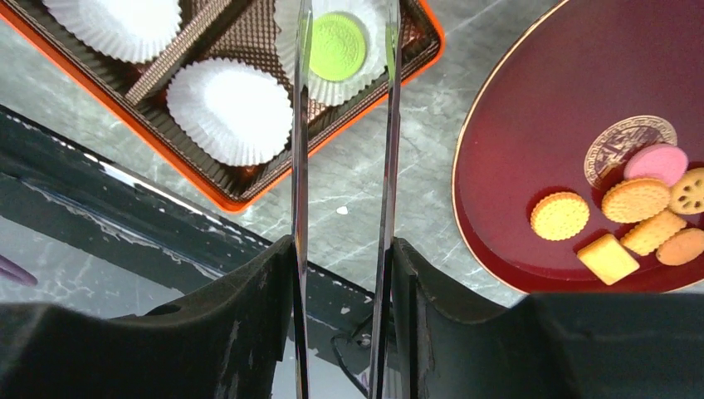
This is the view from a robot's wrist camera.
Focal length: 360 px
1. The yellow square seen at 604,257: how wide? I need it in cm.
3.5 cm
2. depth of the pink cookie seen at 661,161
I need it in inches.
11.5 in
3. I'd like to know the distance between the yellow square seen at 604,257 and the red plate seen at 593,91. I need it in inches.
6.5 in
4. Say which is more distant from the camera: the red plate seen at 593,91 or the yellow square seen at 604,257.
the yellow square
